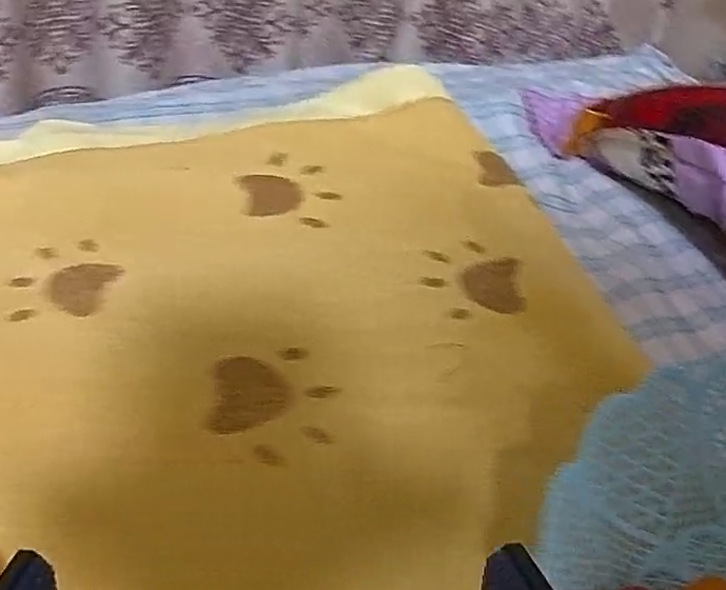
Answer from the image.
From where the picture was taken, the spot at pixel 701,187 is about 427 millimetres away.
Looking at the spot at pixel 648,204 and the spot at pixel 149,420, the camera sits closer to the spot at pixel 149,420.
The range from the camera to the spot at pixel 702,95 is 506 millimetres.
The direct distance between the spot at pixel 444,476 and the spot at pixel 463,1 works out to 745 millimetres.
